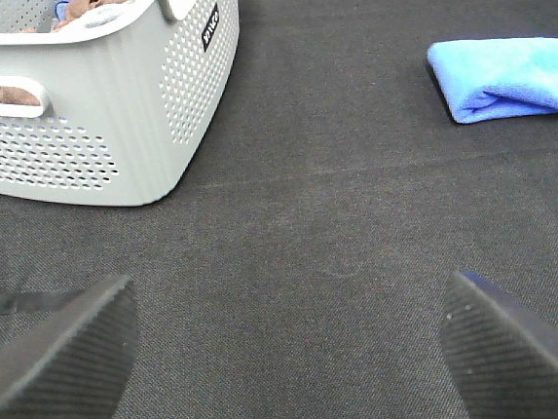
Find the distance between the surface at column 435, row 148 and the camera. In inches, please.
about 19 in
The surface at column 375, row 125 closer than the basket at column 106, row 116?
no
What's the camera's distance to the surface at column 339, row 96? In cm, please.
about 54 cm
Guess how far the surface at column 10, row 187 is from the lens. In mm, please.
about 443 mm
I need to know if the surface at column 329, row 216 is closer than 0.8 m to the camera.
yes
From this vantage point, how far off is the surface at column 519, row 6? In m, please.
about 0.65 m
